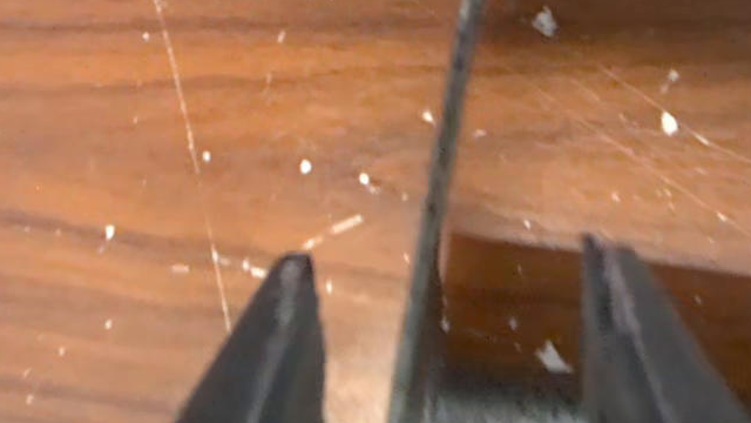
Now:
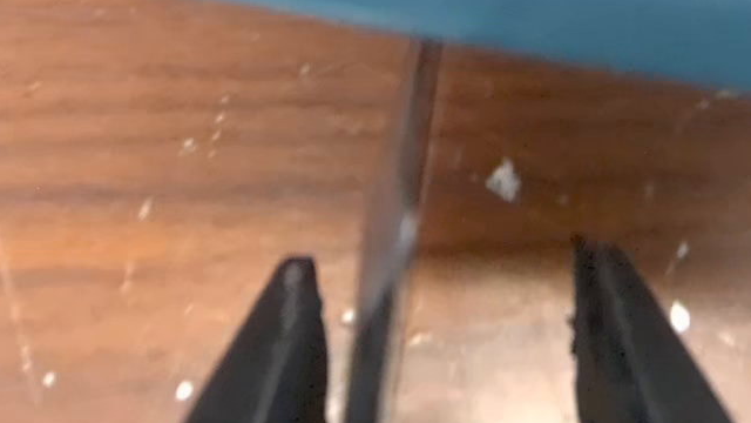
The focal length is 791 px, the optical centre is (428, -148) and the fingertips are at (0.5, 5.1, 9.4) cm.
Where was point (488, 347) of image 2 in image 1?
[527, 140]
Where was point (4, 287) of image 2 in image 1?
[175, 90]
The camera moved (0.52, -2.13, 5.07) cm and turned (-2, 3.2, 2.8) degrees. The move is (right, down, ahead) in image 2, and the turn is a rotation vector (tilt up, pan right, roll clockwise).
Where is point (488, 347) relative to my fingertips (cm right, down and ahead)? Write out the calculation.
Match in image 1: (527, 140)
Lens distortion: small
Without the rotation = (527, 140) rotated by (2, -3.2, -2.8) degrees = (495, 104)
Shift in y = 104 - 347 = -243 px
Pixels from centre = 104 - (-148) = 252 px
Depth = (focal length * move down - pixels from centre * move ahead) / shift = (791 * (-2.13) - 252 * 5.07) / (-243) = (-1684.83 - 1277.64) / (-243) = -2962.47 / (-243) = 12.2 cm
Right of the camera: about 0.9 cm
Down from the camera: about 7.1 cm
Offset = (right, down, depth) - fingertips = (0.9, 7.1, 12.2) - (0.5, 5.1, 9.4) = (0.4, 2.0, 2.8) cm
Between the fingers? no
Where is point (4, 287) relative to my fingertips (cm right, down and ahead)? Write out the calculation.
Match in image 1: (175, 90)
Lens distortion: small
Without the rotation = (175, 90) rotated by (2, -3.2, -2.8) degrees = (140, 78)
Shift in y = 78 - 287 = -209 px
Pixels from centre = 78 - (-148) = 226 px
Depth = (focal length * move down - pixels from centre * move ahead) / shift = (791 * (-2.13) - 226 * 5.07) / (-209) = (-1684.83 - 1145.82) / (-209) = -2830.65 / (-209) = 13.5 cm
Right of the camera: about -7.3 cm
Down from the camera: about 6.9 cm
Offset = (right, down, depth) - fingertips = (-7.3, 6.9, 13.5) - (0.5, 5.1, 9.4) = (-7.8, 1.8, 4.1) cm
Between the fingers? no
